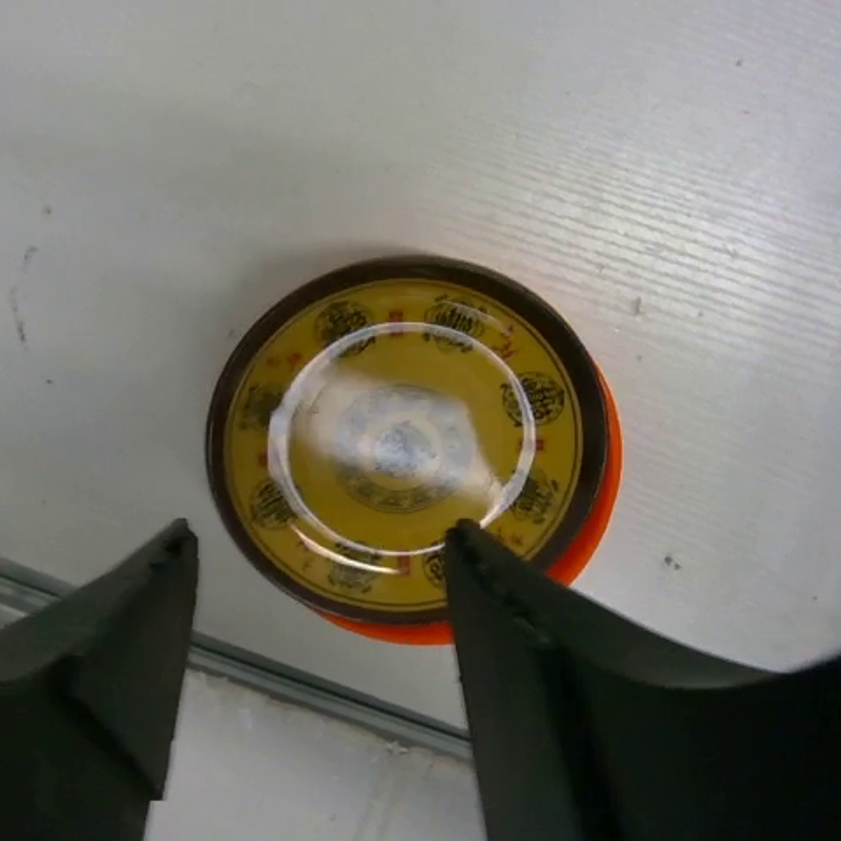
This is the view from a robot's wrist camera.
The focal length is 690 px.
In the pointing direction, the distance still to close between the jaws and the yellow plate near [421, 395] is 89 mm.
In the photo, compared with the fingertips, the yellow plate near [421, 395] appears higher.
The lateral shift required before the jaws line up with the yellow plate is 36 mm to the right.
